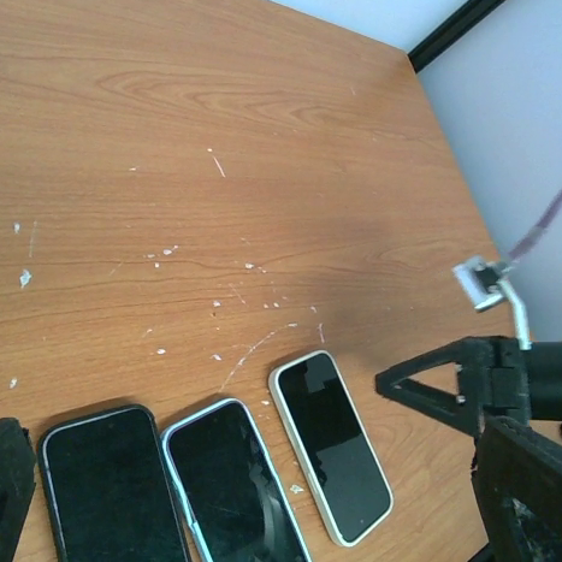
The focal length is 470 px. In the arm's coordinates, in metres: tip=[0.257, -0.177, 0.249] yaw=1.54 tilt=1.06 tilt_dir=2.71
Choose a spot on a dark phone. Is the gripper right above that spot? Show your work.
Dark phone: pixel (107, 486)
Spot straight below the gripper: (20, 499)
Gap right in the picture ≈ 0.047 m
Gap up in the picture ≈ 0.008 m
Picture right, in the arm's axes = (cos(yaw), sin(yaw)) = (cos(1.54), sin(1.54)) = (0.031, 1.000)
Picture up, in the arm's axes = (-sin(yaw), cos(yaw)) = (-1.000, 0.031)
Move = gap right * picture right + gap up * picture up = 0.047 * (0.031, 1.000) + 0.008 * (-1.000, 0.031) = (-0.007, 0.047) m
New position = tip + move = (0.257, -0.177) + (-0.007, 0.047) = (0.250, -0.130) m
Distance to move = sqrt((-0.007)^2 + 0.047^2) = 0.048 m
Lined up (within 0.02 m)? 0.048 >= 0.02, so no
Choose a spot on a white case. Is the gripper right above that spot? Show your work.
White case: pixel (278, 398)
Spot straight below the gripper: (20, 499)
Gap right in the picture ≈ 0.180 m
Gap up in the picture ≈ 0.082 m
Picture right, in the arm's axes = (cos(yaw), sin(yaw)) = (cos(1.54), sin(1.54)) = (0.031, 1.000)
Picture up, in the arm's axes = (-sin(yaw), cos(yaw)) = (-1.000, 0.031)
Move = gap right * picture right + gap up * picture up = 0.180 * (0.031, 1.000) + 0.082 * (-1.000, 0.031) = (-0.076, 0.183) m
New position = tip + move = (0.257, -0.177) + (-0.076, 0.183) = (0.181, 0.006) m
Distance to move = sqrt((-0.076)^2 + 0.183^2) = 0.198 m
Lined up (within 0.02 m)? 0.198 >= 0.02, so no
